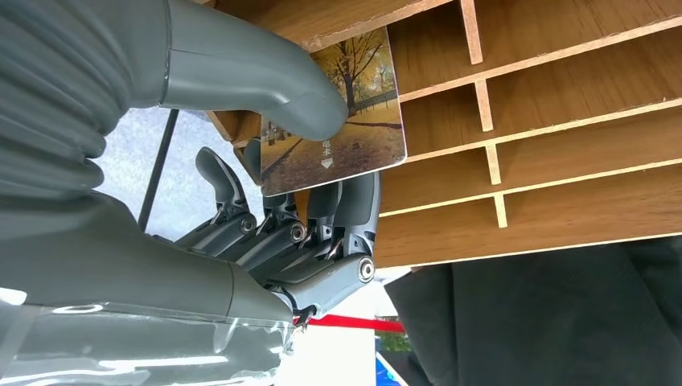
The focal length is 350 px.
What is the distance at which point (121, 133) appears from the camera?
118.3 cm

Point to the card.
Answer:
[359, 138]
